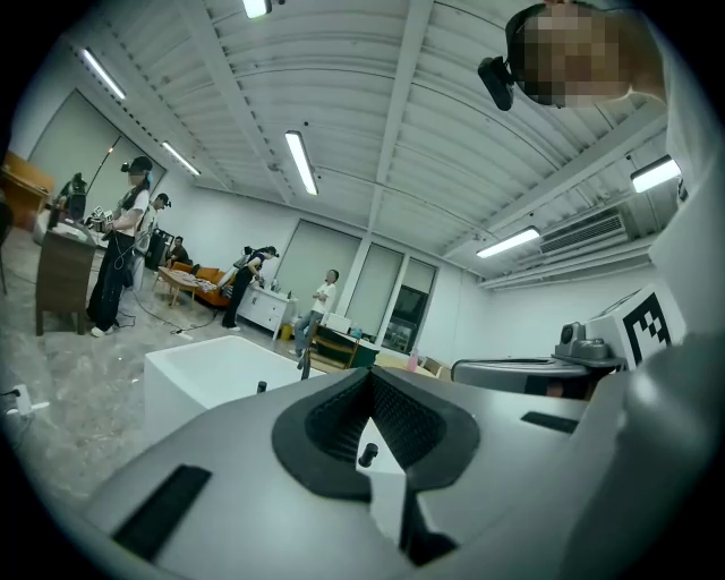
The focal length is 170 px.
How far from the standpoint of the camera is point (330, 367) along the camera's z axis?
2118 mm

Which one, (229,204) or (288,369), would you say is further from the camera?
(229,204)

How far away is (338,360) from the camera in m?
2.433

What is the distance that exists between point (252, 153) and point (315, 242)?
210.8 centimetres

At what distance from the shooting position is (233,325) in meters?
2.317

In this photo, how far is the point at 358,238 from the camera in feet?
11.999

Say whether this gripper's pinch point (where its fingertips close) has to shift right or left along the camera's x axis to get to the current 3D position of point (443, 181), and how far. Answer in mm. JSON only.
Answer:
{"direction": "right", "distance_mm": 950}

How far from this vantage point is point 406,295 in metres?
3.638

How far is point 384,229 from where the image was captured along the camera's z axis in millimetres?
3427

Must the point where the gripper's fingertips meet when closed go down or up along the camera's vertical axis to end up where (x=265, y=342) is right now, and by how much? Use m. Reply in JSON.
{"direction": "down", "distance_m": 0.832}

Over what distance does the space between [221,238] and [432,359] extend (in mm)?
5077

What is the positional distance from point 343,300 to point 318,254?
1.139 meters

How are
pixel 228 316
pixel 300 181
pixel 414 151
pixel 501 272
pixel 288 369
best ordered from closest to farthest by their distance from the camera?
pixel 288 369 < pixel 414 151 < pixel 228 316 < pixel 300 181 < pixel 501 272

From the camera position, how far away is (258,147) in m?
1.747

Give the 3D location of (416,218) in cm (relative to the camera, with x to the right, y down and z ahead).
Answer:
(86.9, -118.5, 274.1)

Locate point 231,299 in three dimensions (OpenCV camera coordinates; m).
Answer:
(-2.096, 0.196, 2.277)

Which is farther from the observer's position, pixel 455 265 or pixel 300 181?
pixel 455 265

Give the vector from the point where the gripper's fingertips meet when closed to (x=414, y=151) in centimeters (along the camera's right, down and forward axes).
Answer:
(52.1, -153.8, 142.6)

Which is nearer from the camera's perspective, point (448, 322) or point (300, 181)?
point (300, 181)

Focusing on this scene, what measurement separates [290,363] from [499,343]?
387.2 centimetres

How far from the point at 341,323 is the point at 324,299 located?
511 millimetres

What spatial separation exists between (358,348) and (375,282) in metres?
1.482

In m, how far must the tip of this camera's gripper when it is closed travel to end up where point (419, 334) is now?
3.636

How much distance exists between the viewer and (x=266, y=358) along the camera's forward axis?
104.0 cm

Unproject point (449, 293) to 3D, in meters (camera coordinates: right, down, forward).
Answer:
(1.864, 0.152, 3.581)

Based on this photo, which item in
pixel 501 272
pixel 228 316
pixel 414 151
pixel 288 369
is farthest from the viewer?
pixel 501 272

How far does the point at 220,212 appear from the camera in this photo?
328.7 centimetres
